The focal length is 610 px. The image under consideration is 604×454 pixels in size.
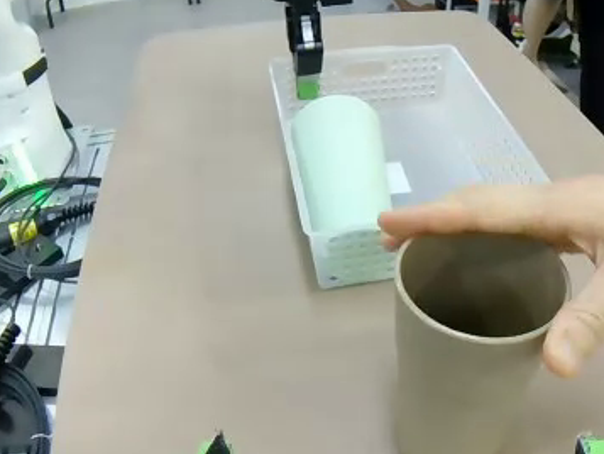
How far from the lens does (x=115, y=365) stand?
45.8cm

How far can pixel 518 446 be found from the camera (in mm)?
375

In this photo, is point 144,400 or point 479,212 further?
point 144,400

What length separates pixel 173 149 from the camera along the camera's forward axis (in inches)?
27.51

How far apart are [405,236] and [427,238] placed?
0.039 feet

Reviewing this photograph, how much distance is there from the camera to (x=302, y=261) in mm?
535

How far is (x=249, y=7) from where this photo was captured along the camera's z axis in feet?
11.681

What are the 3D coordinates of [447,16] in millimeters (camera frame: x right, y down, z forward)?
(244, -372, 1016)

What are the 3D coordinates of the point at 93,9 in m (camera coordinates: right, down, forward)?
(-1.419, -1.444, 3.800)

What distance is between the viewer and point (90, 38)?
132.75 inches

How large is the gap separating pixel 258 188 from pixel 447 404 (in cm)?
37.8

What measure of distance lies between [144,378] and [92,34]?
135.07 inches

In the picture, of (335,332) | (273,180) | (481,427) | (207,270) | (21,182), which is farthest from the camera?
(21,182)

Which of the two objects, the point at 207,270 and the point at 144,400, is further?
the point at 207,270

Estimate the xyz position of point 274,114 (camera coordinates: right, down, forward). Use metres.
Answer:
(-0.035, -0.138, 0.750)

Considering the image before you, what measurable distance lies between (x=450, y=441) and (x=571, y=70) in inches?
114.21

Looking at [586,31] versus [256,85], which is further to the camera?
[586,31]

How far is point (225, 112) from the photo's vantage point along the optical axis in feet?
2.508

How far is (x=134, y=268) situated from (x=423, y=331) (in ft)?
1.140

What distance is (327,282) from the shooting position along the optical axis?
1.641 ft

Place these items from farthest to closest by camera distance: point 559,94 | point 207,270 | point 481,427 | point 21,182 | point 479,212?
point 21,182
point 559,94
point 207,270
point 481,427
point 479,212

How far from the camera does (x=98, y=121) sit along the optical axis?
8.328ft

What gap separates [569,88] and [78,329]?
8.728ft
